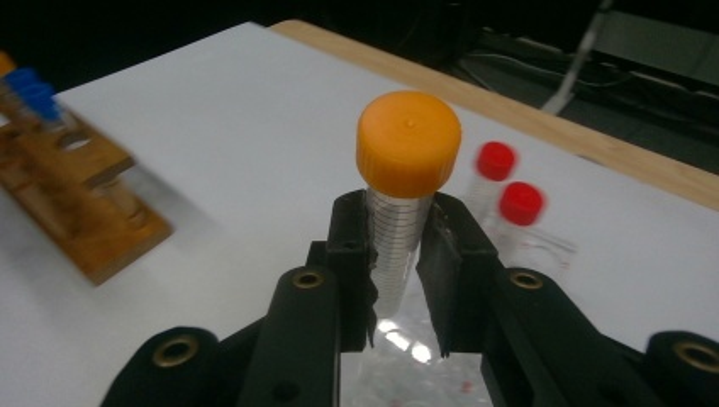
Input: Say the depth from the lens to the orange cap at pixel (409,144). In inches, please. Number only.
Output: 2.4
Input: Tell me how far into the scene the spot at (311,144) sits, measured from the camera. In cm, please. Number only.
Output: 39.6
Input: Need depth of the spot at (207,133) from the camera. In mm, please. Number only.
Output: 405
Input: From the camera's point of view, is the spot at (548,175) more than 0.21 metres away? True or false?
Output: True.
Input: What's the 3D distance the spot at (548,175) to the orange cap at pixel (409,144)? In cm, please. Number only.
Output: 36.7
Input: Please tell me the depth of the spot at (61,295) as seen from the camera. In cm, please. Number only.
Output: 26.7
